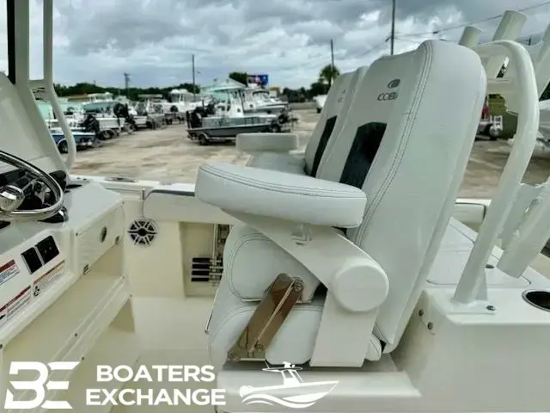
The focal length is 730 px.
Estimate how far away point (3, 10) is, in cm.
236.2
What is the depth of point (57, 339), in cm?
200.4
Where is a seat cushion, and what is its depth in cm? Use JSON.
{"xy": [282, 342], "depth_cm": 177.8}
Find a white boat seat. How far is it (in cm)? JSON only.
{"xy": [374, 244], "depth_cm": 171.5}
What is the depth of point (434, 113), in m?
1.668
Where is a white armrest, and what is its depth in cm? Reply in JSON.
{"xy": [279, 195], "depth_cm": 158.8}
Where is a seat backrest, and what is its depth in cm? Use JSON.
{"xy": [409, 164], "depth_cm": 167.8}
